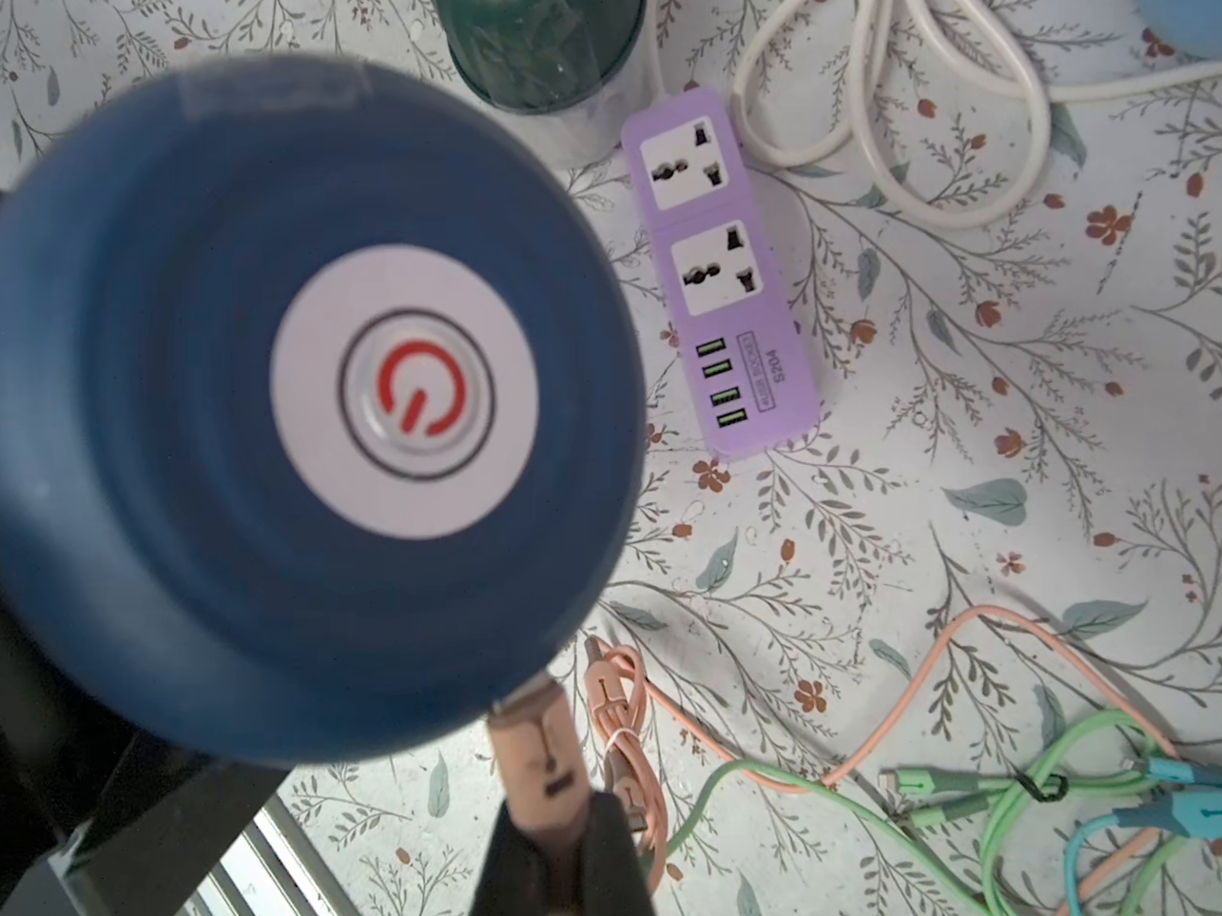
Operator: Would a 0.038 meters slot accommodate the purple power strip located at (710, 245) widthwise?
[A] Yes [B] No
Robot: B
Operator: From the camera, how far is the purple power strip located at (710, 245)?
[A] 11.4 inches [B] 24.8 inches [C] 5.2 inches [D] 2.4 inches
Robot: A
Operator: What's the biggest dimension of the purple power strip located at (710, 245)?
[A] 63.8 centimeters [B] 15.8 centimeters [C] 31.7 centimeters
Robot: B
